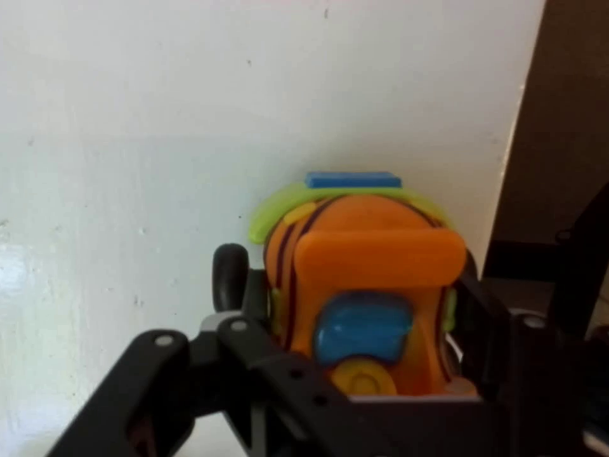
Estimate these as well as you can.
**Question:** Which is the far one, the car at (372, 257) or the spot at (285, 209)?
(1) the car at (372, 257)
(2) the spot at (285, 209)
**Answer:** 2

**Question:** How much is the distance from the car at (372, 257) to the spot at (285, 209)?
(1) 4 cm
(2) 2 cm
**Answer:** 1

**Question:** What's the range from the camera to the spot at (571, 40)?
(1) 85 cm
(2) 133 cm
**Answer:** 1

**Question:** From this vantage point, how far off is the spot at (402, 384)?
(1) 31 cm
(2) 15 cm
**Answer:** 2

